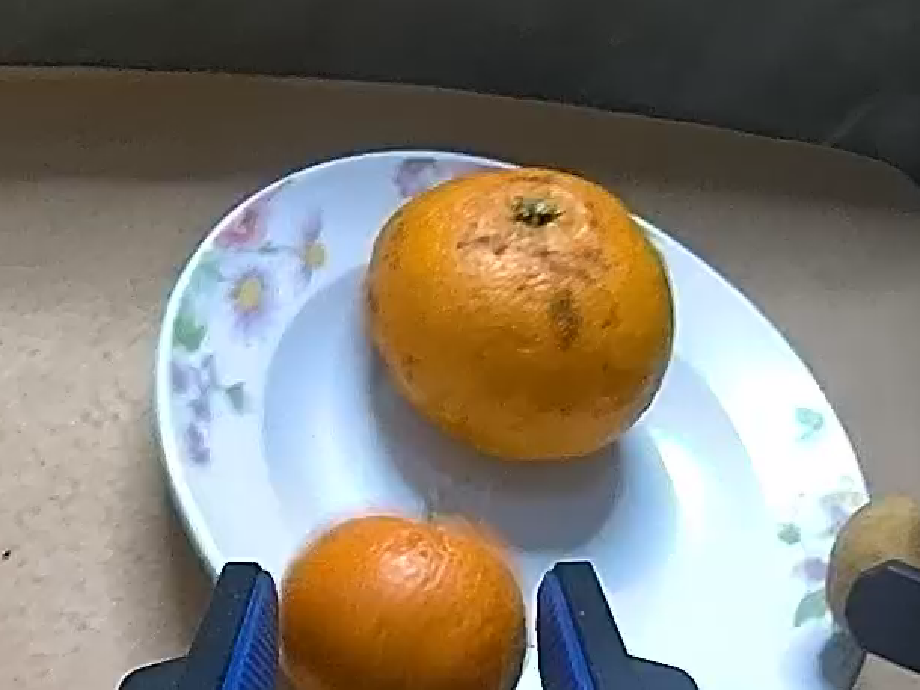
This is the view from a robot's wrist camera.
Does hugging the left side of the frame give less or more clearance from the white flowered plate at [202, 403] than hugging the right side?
Less

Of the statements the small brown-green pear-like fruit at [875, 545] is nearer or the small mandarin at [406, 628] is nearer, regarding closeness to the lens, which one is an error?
The small brown-green pear-like fruit is nearer

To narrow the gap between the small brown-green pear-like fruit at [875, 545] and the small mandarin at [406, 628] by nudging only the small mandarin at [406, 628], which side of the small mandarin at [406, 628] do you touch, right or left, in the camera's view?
Left

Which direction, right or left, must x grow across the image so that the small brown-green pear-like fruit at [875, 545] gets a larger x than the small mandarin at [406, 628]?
Right

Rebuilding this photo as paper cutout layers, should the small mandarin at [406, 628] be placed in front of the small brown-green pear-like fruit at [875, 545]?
Yes

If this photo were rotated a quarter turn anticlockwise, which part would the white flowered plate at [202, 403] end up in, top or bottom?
Bottom

